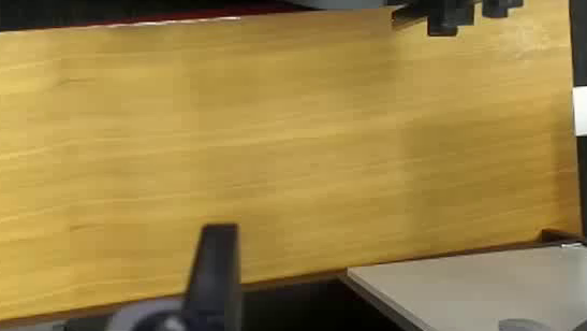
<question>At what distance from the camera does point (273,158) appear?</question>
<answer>approximately 86.3 cm</answer>
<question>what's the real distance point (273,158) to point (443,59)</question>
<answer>approximately 22.6 cm</answer>
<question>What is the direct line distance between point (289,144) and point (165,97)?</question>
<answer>approximately 14.3 cm</answer>
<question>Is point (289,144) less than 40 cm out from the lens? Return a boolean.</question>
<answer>false</answer>
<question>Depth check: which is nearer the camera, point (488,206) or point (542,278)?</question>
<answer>point (542,278)</answer>
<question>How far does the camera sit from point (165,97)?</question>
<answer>approximately 83.6 cm</answer>
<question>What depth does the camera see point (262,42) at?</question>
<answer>approximately 85.1 cm</answer>
